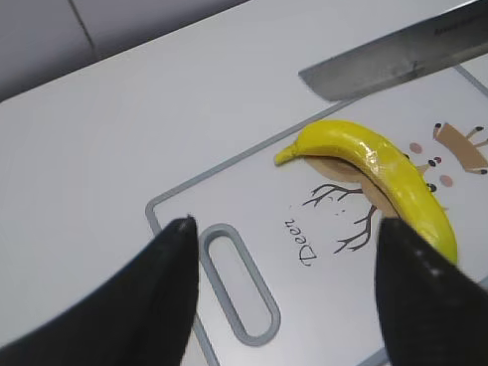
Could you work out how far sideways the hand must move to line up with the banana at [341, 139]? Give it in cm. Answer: 5.6 cm right
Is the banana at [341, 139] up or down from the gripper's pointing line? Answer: down
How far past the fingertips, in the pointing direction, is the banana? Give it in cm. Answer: 31.7 cm
